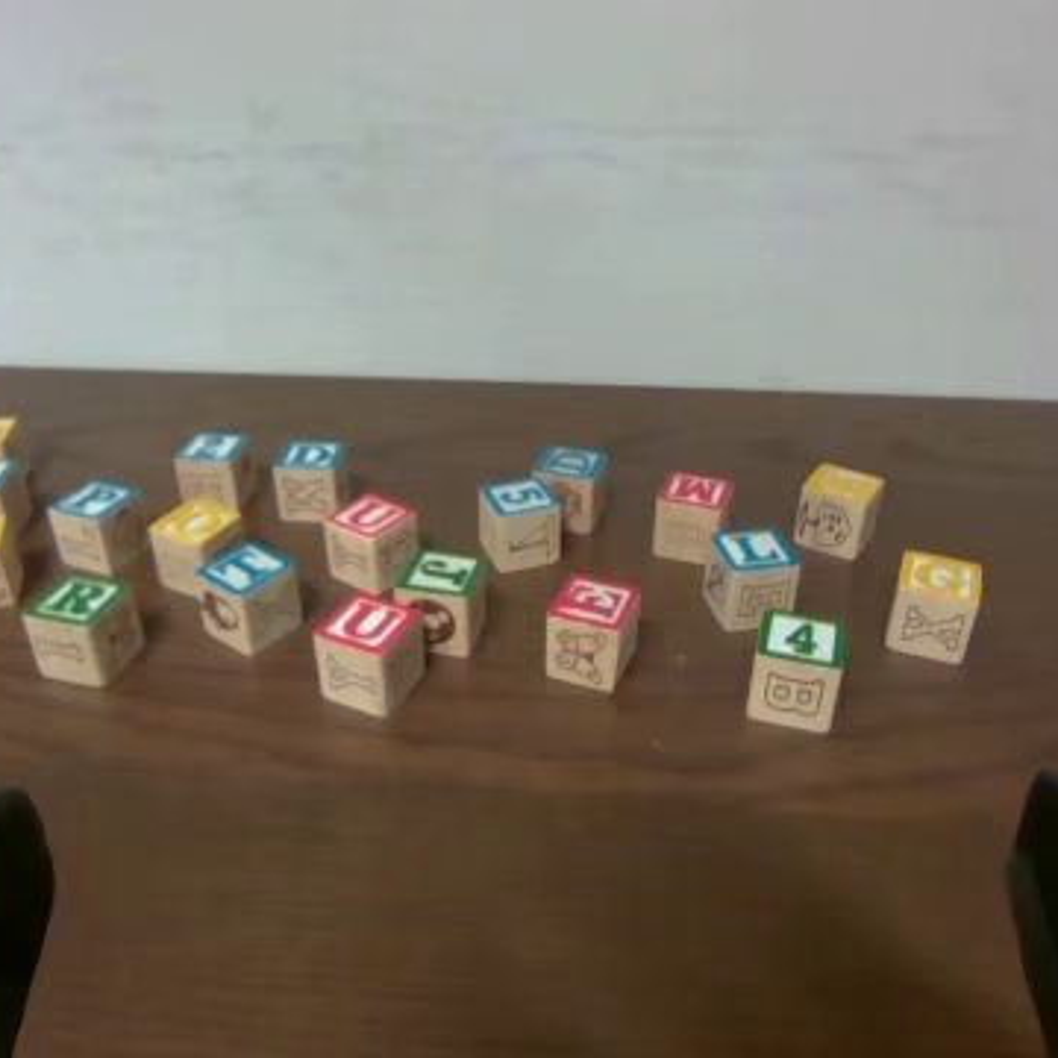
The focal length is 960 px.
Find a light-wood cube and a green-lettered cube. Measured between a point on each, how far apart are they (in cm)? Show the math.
Light-wood cube: at (938, 586), depth ≈ 37.3 cm
Green-lettered cube: at (83, 618), depth ≈ 35.7 cm
Gap in the image plane ≈ 32.8 cm
Depth gap = 37.3 − 35.7 = 1.6 cm
Straight-line distance = √(gap in the image plane² + depth gap²) = √(32.8² + 1.6²) = 32.8 cm
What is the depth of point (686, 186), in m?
0.554
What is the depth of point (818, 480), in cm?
44.6
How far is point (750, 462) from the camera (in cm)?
52.9
